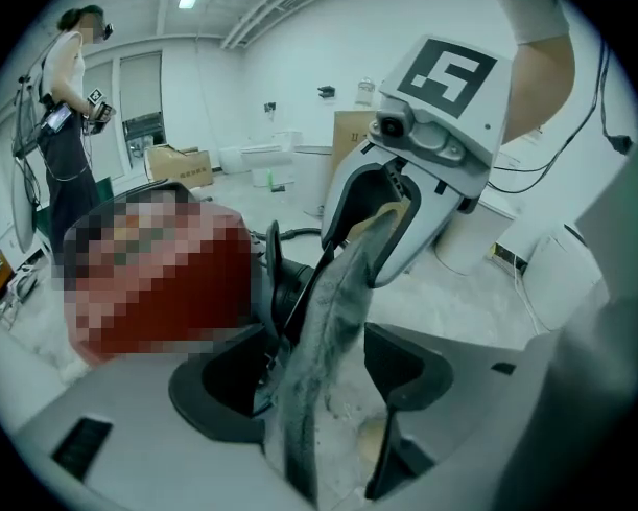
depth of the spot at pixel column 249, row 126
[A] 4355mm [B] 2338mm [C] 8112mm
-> B
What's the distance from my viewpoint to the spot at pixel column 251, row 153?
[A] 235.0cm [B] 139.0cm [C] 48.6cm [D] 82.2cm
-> B
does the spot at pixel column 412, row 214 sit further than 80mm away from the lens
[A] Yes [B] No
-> A
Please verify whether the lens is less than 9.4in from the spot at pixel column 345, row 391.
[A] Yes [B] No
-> B
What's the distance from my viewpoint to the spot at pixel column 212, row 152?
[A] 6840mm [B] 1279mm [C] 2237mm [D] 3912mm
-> C
